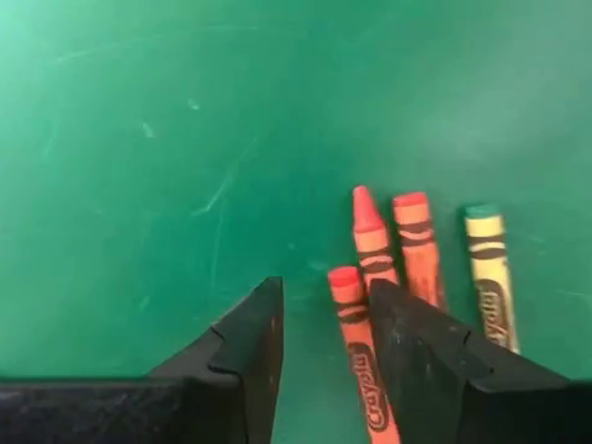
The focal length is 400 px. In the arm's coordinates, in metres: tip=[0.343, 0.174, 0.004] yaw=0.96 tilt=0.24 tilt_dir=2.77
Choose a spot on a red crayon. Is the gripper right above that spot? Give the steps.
Red crayon: at (360, 361)
Spot straight below the gripper: (328, 292)
Gap right in the picture: about 0.009 m
Gap up in the picture: about -0.020 m
Picture right, in the arm's axes = (cos(yaw), sin(yaw)) = (cos(0.96), sin(0.96)) = (0.574, 0.819)
Picture up, in the arm's axes = (-sin(yaw), cos(yaw)) = (-0.819, 0.574)
Move = gap right * picture right + gap up * picture up = 0.009 * (0.574, 0.819) + (-0.020) * (-0.819, 0.574) = (0.022, -0.004) m
New position = tip + move = (0.343, 0.174) + (0.022, -0.004) = (0.365, 0.170) m
Distance to move = sqrt(0.022^2 + (-0.004)^2) = 0.022 m
Lined up (within 0.02 m)? 0.022 >= 0.02, so no
